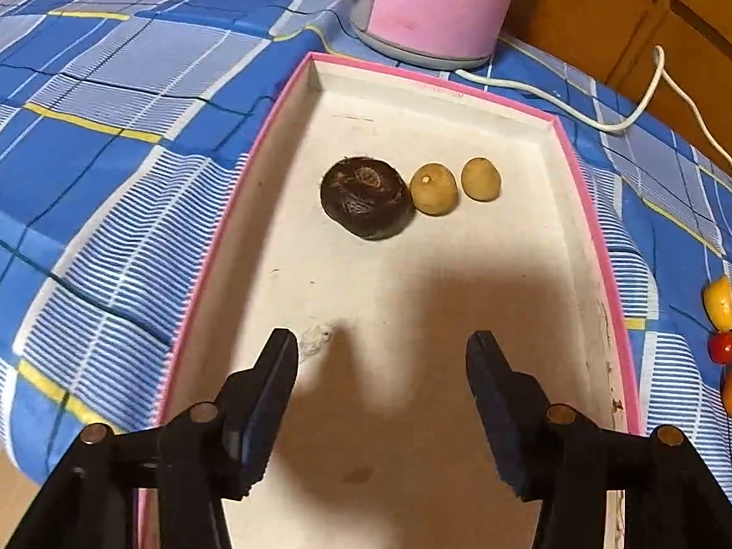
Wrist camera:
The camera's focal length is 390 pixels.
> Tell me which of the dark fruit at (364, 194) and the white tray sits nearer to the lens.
The white tray.
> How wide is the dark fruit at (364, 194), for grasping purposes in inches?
1.8 inches.
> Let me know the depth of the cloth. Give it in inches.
7.4 inches.
